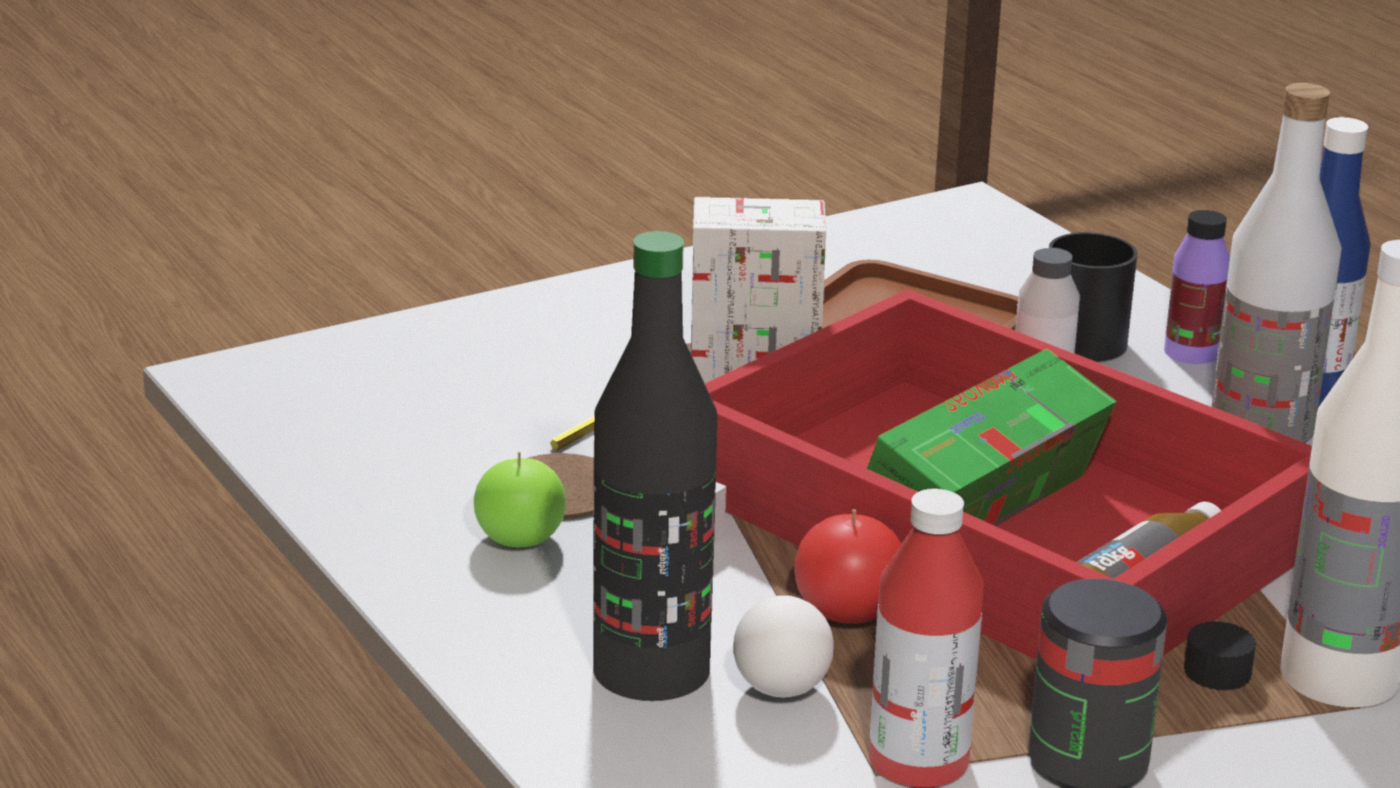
Q1. Give the depth of the bottle at x=1198, y=290 relative to the camera. Use m. Reply in plain English.
A1. Seen from the camera, the bottle at x=1198, y=290 lies at a depth of 2.07 meters.

Q2. The ball at x=783, y=646 — depth in m? Reply in plain English.
A2. The ball at x=783, y=646 lies at roughly 1.62 meters from the camera.

Q3. nearer the camera? the surface at x=1302, y=656 or the surface at x=1043, y=285
Reply in plain English.
A3. Looking at the surface at x=1302, y=656 and the surface at x=1043, y=285, the camera sits closer to the surface at x=1302, y=656.

Q4. delta depth the surface at x=1184, y=359 vs the surface at x=1360, y=419 in m? Reply in plain English.
A4. The depth of the surface at x=1184, y=359 exceeds that of the surface at x=1360, y=419 by 0.52 meters.

Q5. The surface at x=1294, y=11 farther than the surface at x=912, y=474 by in m? Reply in plain English.
A5. How much farther the surface at x=1294, y=11 is than the surface at x=912, y=474 from the camera: 3.06 meters.

Q6. Using depth, how far is the bottle at x=1198, y=290 from the surface at x=1360, y=419 in m? Reply in plain English.
A6. In the real scene, the bottle at x=1198, y=290 and the surface at x=1360, y=419 are separated by 0.50 meters, point to point.

